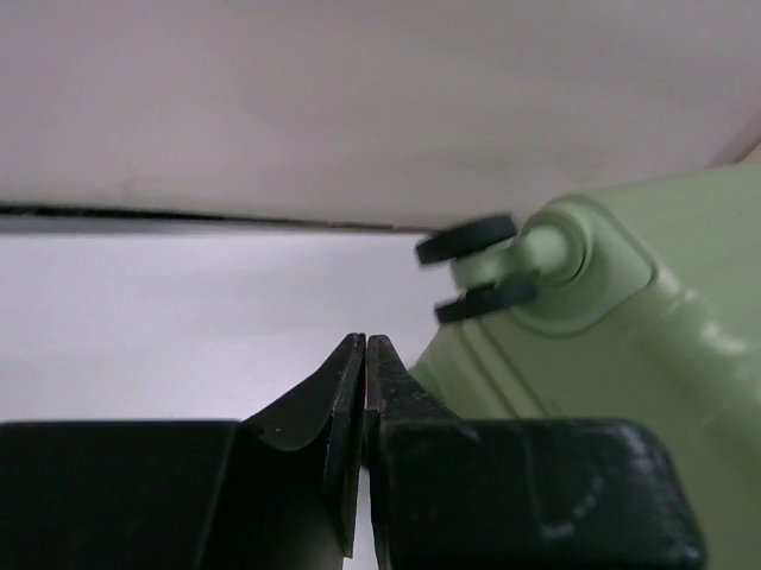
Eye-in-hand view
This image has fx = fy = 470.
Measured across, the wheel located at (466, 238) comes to 1.8 cm.
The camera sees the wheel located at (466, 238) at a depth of 24.1 cm.
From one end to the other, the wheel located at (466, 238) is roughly 5.4 cm.
